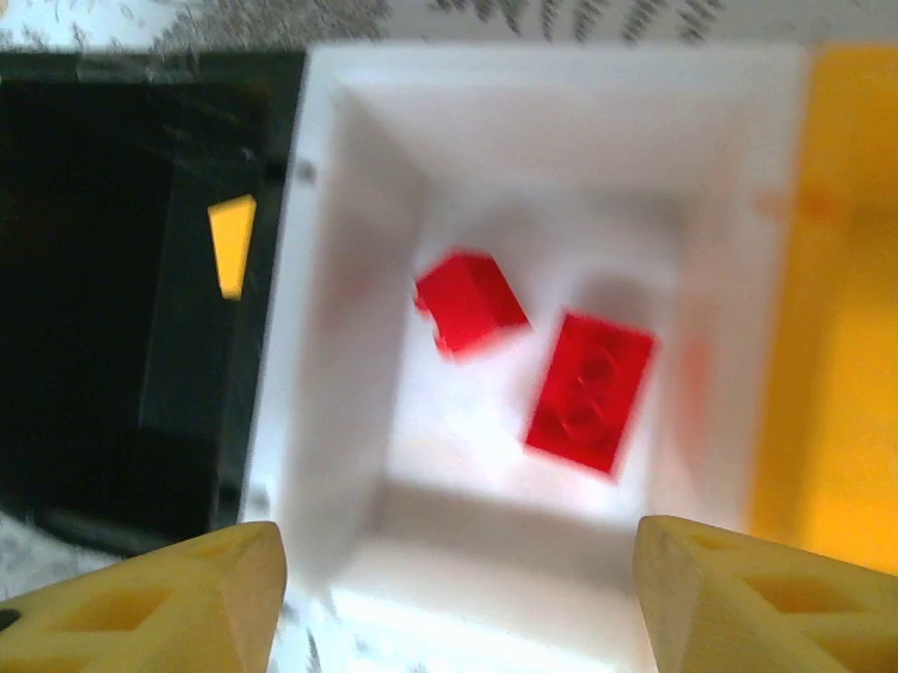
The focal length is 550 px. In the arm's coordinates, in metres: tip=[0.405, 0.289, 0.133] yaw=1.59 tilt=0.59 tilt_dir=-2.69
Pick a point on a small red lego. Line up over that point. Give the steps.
Small red lego: pixel (584, 405)
Where the gripper would land: (539, 457)
Gap right in the image ≈ 0.017 m
Gap up in the image ≈ 0.020 m
Image right, in the arm's axes = (cos(yaw), sin(yaw)) = (cos(1.59), sin(1.59)) = (-0.019, 1.000)
Image up, in the arm's axes = (-sin(yaw), cos(yaw)) = (-1.000, -0.019)
Move = gap right × image right + gap up × image up = 0.017 × (-0.019, 1.000) + 0.020 × (-1.000, -0.019) = (-0.020, 0.017) m
Target = tip + move = (0.405, 0.289) + (-0.020, 0.017) = (0.385, 0.306) m
Distance to move = √((-0.020)² + 0.017²) = 0.026 m
Lined up before the move (within 0.02 m)? 0.026 ≥ 0.02, so no
